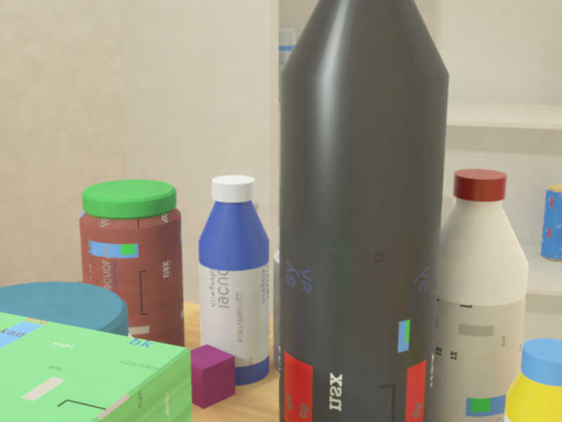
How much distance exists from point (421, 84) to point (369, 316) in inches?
4.66

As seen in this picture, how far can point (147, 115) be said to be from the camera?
1.32 m

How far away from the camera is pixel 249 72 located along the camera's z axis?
3.477ft

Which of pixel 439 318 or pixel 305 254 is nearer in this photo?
pixel 305 254

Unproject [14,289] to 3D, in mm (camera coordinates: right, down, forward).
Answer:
(-119, 35, 354)

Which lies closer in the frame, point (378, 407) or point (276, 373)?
point (378, 407)

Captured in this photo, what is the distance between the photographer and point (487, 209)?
0.45m

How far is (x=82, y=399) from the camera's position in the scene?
0.19m

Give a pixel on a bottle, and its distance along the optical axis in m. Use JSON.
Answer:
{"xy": [478, 303], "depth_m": 0.447}

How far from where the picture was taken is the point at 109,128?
113.33 inches

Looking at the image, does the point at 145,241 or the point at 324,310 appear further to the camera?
the point at 145,241

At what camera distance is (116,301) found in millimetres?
340

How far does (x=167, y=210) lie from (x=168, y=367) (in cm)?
36.8

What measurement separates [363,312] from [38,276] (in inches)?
103.86

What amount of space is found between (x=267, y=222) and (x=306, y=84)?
69.9cm

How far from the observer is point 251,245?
55.2 centimetres

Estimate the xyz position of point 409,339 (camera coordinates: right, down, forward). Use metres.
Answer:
(0.067, 0.067, 0.412)

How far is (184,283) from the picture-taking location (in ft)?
4.27
